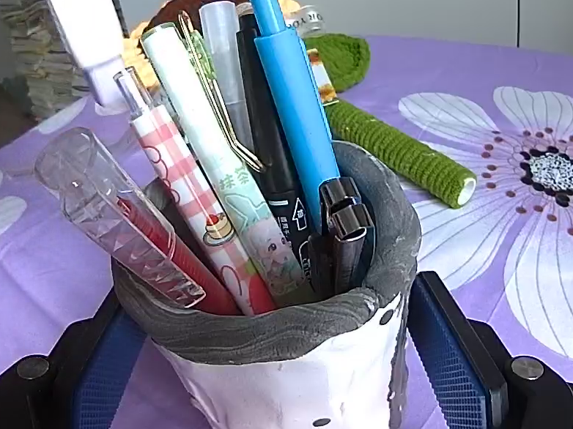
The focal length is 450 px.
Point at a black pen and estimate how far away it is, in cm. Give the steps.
Position in the image: (276, 181)
Opposite edges: (237, 35), (302, 269)
Span in the image = √((302 − 237)² + (269 − 35)²) = 243 px
Actual span ≈ 6.0 cm
Distance from the camera = focal length × actual span ÷ span in the image = 450 × 6.0 ÷ 243 = 11.1 cm
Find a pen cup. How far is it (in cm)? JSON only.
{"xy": [301, 389], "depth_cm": 8.6}
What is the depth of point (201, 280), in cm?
9.6
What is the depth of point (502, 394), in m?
0.067
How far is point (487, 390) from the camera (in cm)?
6.7
